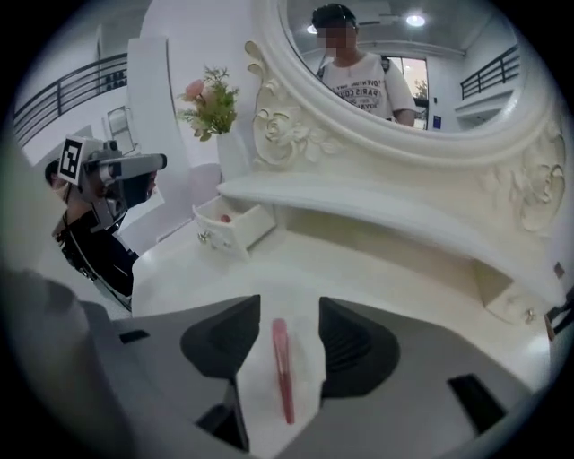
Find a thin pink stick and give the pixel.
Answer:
(282,367)

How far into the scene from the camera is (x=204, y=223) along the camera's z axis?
20.0cm

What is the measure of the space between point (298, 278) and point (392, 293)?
13.1 cm

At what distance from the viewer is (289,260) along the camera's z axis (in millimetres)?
212

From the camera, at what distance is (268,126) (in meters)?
0.238

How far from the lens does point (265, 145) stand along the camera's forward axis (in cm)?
28.7

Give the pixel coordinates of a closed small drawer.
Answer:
(514, 303)

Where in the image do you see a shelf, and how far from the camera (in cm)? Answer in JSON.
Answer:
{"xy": [359, 192], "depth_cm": 17.8}

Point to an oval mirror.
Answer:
[413,63]

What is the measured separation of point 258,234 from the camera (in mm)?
236

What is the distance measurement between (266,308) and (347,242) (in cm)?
16.6

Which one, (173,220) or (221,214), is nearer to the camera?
(221,214)

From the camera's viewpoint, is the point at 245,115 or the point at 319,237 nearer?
the point at 319,237

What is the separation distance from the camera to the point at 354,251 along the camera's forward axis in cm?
20.7

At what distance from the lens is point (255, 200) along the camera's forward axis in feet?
0.700

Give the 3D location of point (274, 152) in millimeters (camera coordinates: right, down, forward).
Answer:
(-31, -179, 285)

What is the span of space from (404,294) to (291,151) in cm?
31.5

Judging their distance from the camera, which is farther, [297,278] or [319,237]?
[319,237]

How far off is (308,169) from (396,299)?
0.892ft

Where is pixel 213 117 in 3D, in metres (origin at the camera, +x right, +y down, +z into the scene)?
(-0.184, -0.275, 0.248)

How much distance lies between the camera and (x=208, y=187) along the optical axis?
1.871 ft
